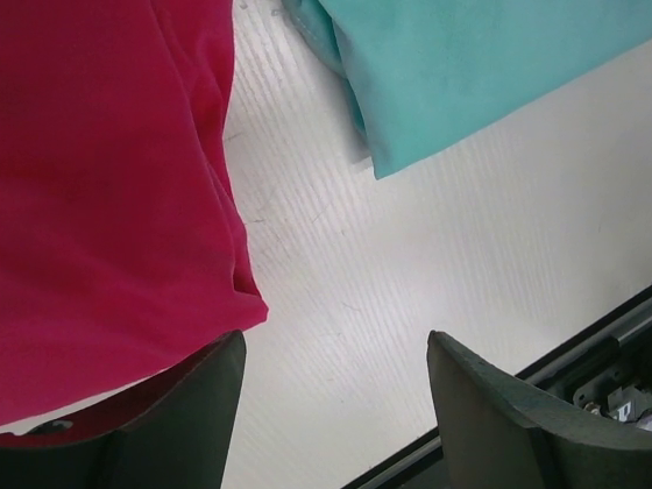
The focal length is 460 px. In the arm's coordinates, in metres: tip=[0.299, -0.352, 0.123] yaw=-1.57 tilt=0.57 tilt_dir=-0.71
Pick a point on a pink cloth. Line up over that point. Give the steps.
Pink cloth: pixel (107, 267)
Where the gripper would land: (257, 234)
Offset right in the picture ≈ -0.068 m
Offset up in the picture ≈ 0.013 m, after correcting for the viewing angle (in raw pixels, the point is below the landing spot)
Picture right, in the arm's axes = (cos(yaw), sin(yaw)) = (cos(-1.57), sin(-1.57)) = (0.001, -1.000)
Picture up, in the arm's axes = (-sin(yaw), cos(yaw)) = (1.000, 0.001)
Move = offset right × picture right + offset up × picture up = -0.068 × (0.001, -1.000) + 0.013 × (1.000, 0.001) = (0.013, 0.068) m
New position = tip + move = (0.299, -0.352) + (0.013, 0.068) = (0.312, -0.284) m
Distance to move = √(0.013² + 0.068²) = 0.069 m
Lined up before the move (within 0.02 m)? 0.069 ≥ 0.02, so no
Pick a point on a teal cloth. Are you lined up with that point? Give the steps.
Teal cloth: pixel (433, 70)
Where the gripper would land: (257, 234)
Offset right in the picture ≈ 0.074 m
Offset up in the picture ≈ 0.079 m
Picture right, in the arm's axes = (cos(yaw), sin(yaw)) = (cos(-1.57), sin(-1.57)) = (0.001, -1.000)
Picture up, in the arm's axes = (-sin(yaw), cos(yaw)) = (1.000, 0.001)
Move = offset right × picture right + offset up × picture up = 0.074 × (0.001, -1.000) + 0.079 × (1.000, 0.001) = (0.079, -0.074) m
New position = tip + move = (0.299, -0.352) + (0.079, -0.074) = (0.378, -0.426) m
Distance to move = √(0.079² + (-0.074)²) = 0.108 m
Lined up (within 0.02 m)? 0.108 ≥ 0.02, so no
